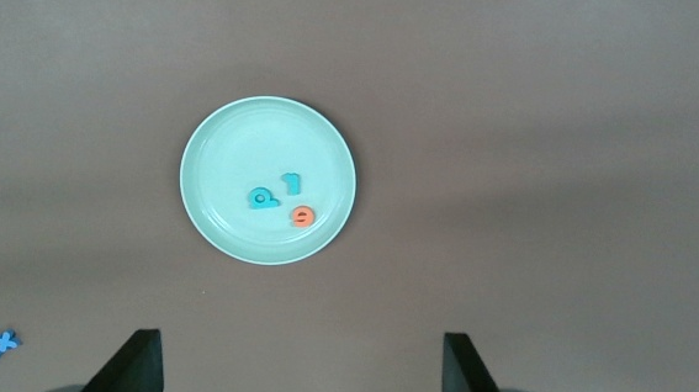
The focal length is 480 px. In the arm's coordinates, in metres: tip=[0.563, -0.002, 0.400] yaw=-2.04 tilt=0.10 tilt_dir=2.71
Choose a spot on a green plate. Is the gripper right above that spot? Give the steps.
Green plate: at (227, 169)
Spot straight below the gripper: (323, 147)
Gap right in the picture ~ -0.113 m
Gap up in the picture ~ -0.025 m
Picture right, in the arm's axes = (cos(yaw), sin(yaw)) = (cos(-2.04), sin(-2.04)) = (-0.452, -0.892)
Picture up, in the arm's axes = (-sin(yaw), cos(yaw)) = (0.892, -0.452)
Move = gap right * picture right + gap up * picture up = -0.113 * (-0.452, -0.892) + (-0.025) * (0.892, -0.452) = (0.029, 0.112) m
Target = tip + move = (0.563, -0.002) + (0.029, 0.112) = (0.592, 0.110) m
Length of the move = sqrt(0.029**2 + 0.112**2) = 0.116 m
Lined up (within 0.02 m)? 0.116 >= 0.02, so no
